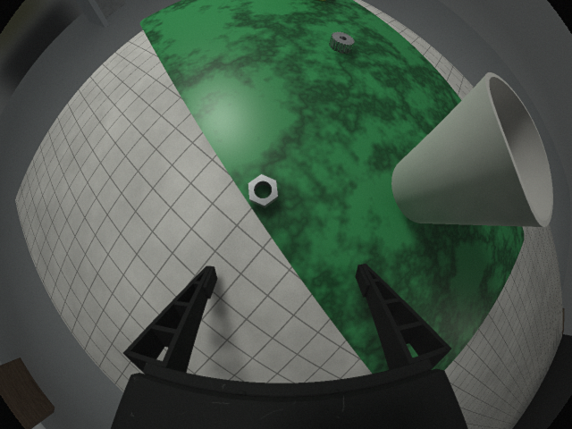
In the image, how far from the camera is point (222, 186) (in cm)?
15.0

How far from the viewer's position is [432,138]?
0.103 metres

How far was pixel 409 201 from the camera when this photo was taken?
138mm

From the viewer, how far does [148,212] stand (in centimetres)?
14.3

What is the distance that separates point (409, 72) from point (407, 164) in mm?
160

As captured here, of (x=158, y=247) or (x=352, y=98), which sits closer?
(x=158, y=247)

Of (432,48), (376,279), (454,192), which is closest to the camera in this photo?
(454,192)

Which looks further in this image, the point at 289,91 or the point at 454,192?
the point at 289,91

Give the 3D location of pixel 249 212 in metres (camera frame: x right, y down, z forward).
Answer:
(-0.026, -0.002, 0.150)

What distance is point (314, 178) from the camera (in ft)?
0.512

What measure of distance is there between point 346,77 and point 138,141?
0.208 metres

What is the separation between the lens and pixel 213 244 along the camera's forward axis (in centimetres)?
14.4

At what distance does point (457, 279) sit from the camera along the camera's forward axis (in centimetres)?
15.6

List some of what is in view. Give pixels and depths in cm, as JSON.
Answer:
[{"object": "cup", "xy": [478, 165], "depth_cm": 6.6}, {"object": "gear", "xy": [340, 44], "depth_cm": 16.6}, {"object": "nut", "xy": [260, 182], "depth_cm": 14.5}]

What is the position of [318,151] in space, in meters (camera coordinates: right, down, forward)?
(0.026, -0.050, 0.159)

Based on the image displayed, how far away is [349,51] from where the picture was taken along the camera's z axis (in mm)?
176

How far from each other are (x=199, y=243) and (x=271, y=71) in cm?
16.5
